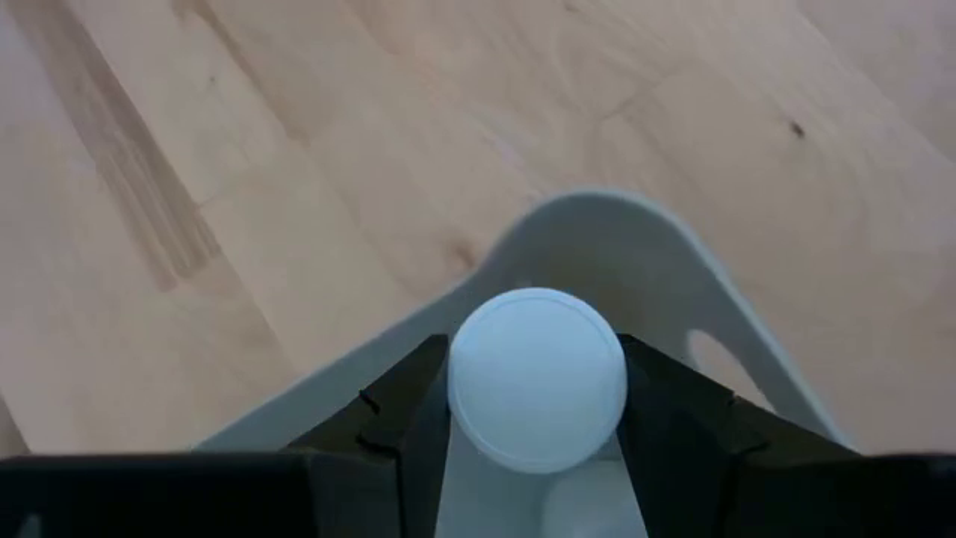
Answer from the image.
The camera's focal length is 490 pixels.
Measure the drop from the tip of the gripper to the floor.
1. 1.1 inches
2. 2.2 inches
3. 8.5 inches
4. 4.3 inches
2.
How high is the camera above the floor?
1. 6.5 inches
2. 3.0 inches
1.
